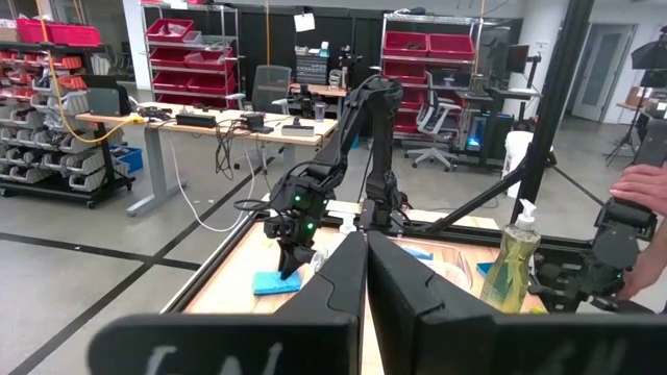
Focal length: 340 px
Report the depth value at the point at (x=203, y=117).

2.30m.

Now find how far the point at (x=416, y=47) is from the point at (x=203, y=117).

They're about 3.10m apart.

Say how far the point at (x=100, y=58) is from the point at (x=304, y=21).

Looks like 2.88m.

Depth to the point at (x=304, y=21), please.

Roughly 4.70m from the viewpoint.

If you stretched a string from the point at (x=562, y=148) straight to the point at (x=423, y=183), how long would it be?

Somewhere around 2.97m.

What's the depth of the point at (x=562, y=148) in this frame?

5.11m or so.

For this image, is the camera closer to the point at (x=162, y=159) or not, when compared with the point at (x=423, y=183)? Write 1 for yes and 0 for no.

1

